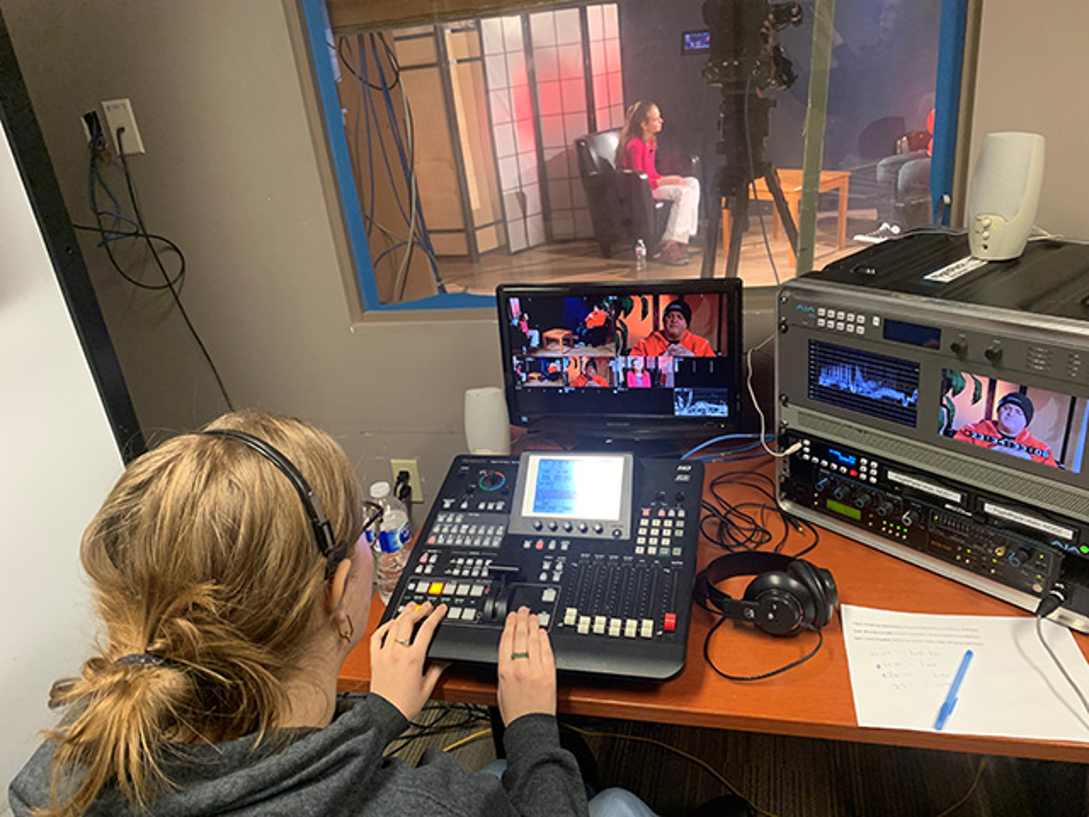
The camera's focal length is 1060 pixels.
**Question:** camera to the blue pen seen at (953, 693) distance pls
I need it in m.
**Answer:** 1.31 meters

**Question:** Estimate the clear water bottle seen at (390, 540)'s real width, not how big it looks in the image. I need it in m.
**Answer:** 0.07 meters

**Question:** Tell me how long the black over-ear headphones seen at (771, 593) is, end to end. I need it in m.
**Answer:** 0.19 meters

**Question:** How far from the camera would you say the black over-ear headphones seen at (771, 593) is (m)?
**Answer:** 1.40 meters

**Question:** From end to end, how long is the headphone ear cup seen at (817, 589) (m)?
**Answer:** 0.09 meters

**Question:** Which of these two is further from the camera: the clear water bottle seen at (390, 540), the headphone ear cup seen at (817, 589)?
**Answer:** the clear water bottle

